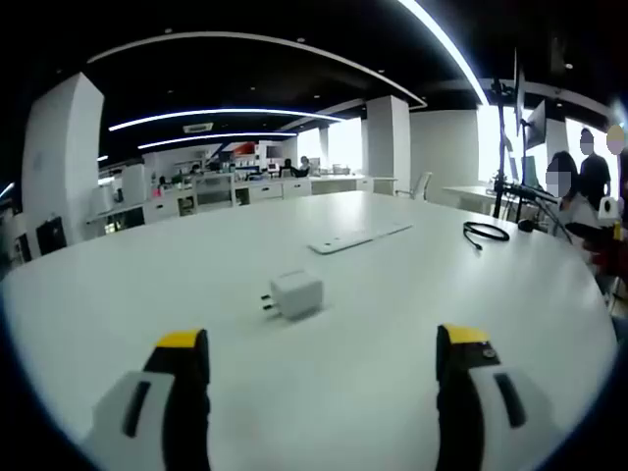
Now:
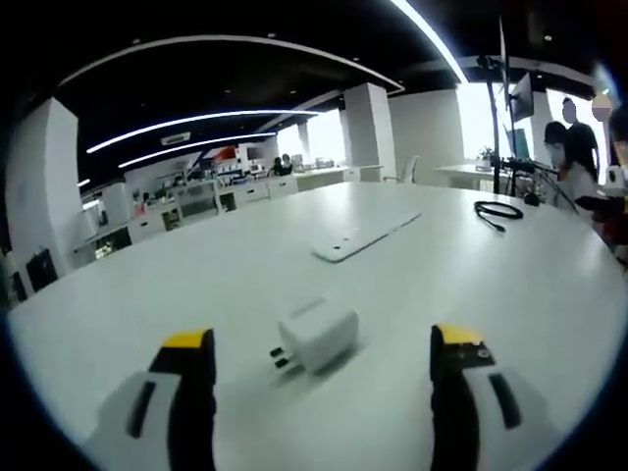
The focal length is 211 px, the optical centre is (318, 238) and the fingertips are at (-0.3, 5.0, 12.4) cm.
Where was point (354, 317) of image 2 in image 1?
[322, 285]
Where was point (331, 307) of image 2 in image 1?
[307, 276]
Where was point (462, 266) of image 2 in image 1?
[435, 275]
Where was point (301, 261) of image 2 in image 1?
[297, 251]
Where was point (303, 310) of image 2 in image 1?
[289, 276]
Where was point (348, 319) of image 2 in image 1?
[316, 285]
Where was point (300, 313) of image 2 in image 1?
[286, 277]
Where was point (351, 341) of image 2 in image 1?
[318, 303]
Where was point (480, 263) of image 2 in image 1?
[452, 274]
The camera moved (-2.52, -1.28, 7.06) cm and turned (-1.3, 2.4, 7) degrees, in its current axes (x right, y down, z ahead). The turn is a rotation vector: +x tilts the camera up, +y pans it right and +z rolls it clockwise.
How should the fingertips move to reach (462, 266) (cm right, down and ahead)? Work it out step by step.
Match in image 1: (435, 275)
Lens distortion: too large to triangulate
Estimated depth ≈ 21.9 cm
Right of the camera ≈ 18.2 cm
Down from the camera ≈ 3.5 cm
From the fingertips = (right, down, depth) - fingertips = (18.2, 3.5, 21.9) - (-0.3, 5.0, 12.4) = (18.5, -1.5, 9.5) cm
Between the fingers? no
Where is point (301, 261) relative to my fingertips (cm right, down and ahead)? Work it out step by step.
Match in image 1: (297, 251)
Lens distortion: small
Corrected for the turn = (297, 251) rotated by (1.3, -2.4, -7) degrees = (290, 249)
Disparity in y = 249 - 261 = -12 px
Pixels from centre = 249 - 238 = 11 px
Depth = (focal length · move down - pixels from centre · move ahead) / disparity = (211 · (-1.28) - 11 · 7.06) / (-12) = (-270.08 - 77.66) / (-12) = -347.74 / (-12) = 29.0 cm
Right of the camera = (x - centre x) · depth / focal length = (301 - 318) · 29.0 / 211 = -2.3 cm
Down from the camera = (y - centre y) · depth / focal length = (261 - 238) · 29.0 / 211 = 3.2 cm
From the fingertips = (right, down, depth) - fingertips = (-2.3, 3.2, 29.0) - (-0.3, 5.0, 12.4) = (-2.0, -1.8, 16.6) cm
Between the fingers? no
